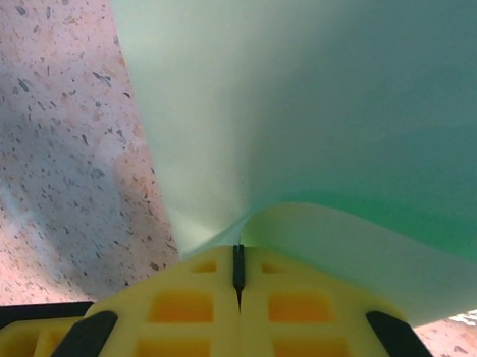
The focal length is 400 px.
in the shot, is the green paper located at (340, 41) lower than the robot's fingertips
No.

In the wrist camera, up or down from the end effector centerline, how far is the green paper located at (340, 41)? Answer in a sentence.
Offset is 5.4 cm up.

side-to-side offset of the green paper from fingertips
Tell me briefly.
1.7 cm right to line up with the green paper.

